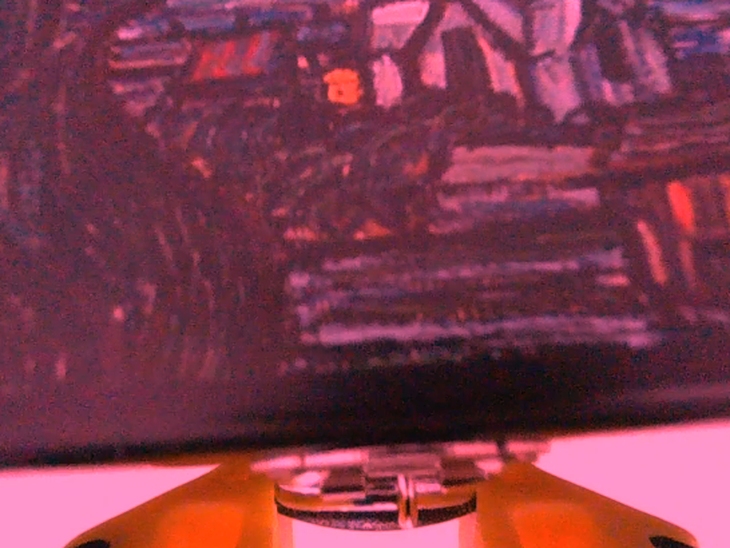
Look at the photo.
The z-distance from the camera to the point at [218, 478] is 0.077 m.
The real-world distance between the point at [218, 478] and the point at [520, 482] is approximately 0.044 m.
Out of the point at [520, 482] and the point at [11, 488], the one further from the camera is the point at [11, 488].
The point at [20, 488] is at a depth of 0.157 m.
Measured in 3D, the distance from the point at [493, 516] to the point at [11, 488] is 0.157 m.
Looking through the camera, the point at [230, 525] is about 0.069 m away.
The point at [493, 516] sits 0.066 m from the camera.
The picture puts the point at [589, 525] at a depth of 0.066 m.
